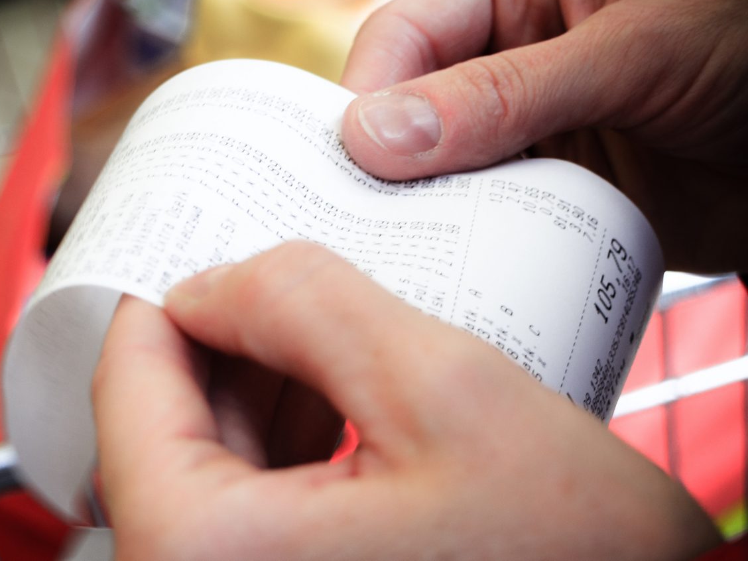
I'm curious how wide the curled receipt paper is. Answer in cm. 9.4
